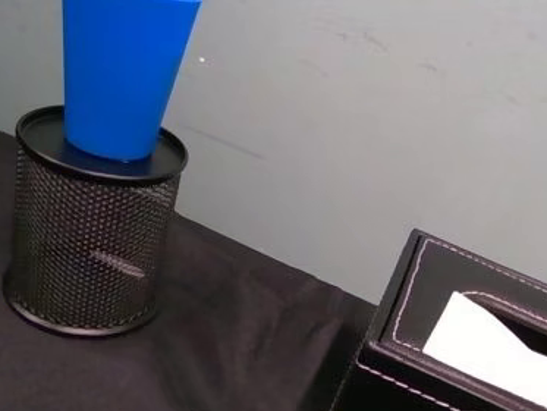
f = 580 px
> Pick the farther one: the spot at (238, 121) or the spot at (415, 306).
[1] the spot at (415, 306) [2] the spot at (238, 121)
[2]
> Tell me how far into the scene the spot at (279, 75) sits, measured from the camera.
[1] 70.4 cm [2] 45.1 cm
[1]
> Which one is farther, camera-wise: the spot at (239, 332) or the spot at (296, 226)?
[1] the spot at (239, 332) [2] the spot at (296, 226)
[2]
